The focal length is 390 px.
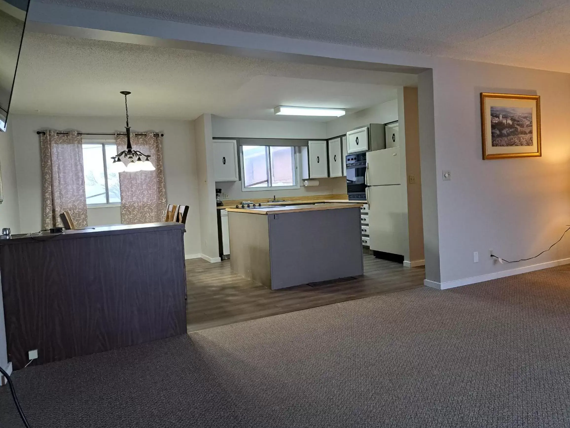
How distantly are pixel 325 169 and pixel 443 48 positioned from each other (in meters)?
4.27

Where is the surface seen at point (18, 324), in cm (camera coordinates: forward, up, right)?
(268, -76, -182)

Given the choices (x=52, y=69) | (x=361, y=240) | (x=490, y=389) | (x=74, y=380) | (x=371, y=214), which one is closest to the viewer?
(x=490, y=389)

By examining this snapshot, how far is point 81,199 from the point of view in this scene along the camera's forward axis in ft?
20.0

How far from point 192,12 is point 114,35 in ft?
1.85

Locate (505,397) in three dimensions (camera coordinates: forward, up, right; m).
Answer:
(2.01, -0.94, 1.13)

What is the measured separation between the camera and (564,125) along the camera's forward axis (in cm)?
473

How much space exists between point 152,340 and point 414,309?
7.34 ft

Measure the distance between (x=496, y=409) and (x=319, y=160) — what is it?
6.39 meters

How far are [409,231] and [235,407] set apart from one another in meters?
3.92

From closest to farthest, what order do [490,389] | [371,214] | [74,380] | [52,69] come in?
[490,389] → [74,380] → [52,69] → [371,214]

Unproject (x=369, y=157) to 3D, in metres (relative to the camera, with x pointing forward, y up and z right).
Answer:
(6.02, 0.87, 1.29)

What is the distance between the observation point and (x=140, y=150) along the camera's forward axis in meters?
6.54

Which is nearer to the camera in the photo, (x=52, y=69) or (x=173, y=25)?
(x=173, y=25)

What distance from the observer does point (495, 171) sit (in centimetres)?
434

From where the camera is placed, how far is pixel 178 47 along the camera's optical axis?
3021 mm

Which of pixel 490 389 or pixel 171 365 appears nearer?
pixel 490 389

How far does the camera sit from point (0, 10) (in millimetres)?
1260

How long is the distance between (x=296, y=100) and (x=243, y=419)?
4.87 metres

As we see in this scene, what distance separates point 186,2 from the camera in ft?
8.49

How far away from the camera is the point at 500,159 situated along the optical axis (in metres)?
4.36

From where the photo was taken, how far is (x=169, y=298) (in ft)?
10.3

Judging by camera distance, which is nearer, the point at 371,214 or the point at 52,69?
the point at 52,69
